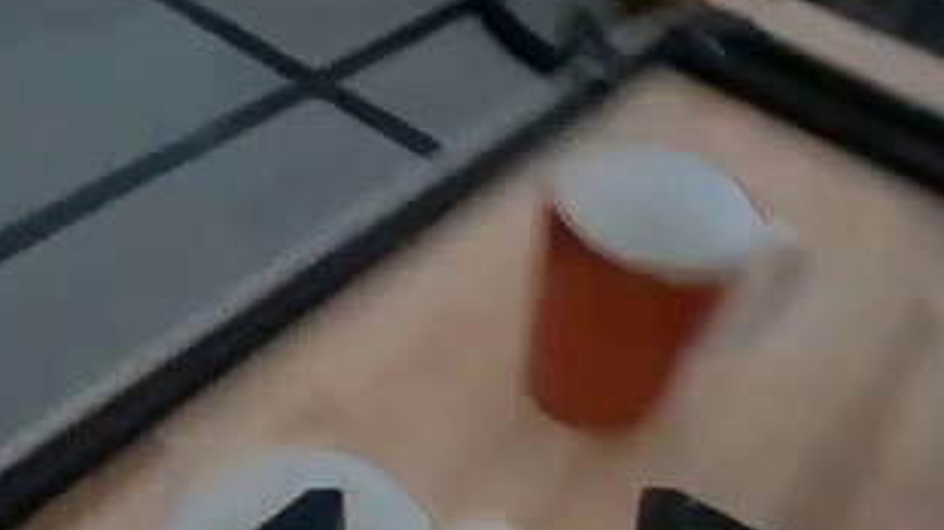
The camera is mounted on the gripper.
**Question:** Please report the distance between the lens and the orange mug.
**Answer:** 16.5 inches

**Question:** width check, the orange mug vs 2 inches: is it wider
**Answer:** yes

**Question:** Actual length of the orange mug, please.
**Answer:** 5.4 inches

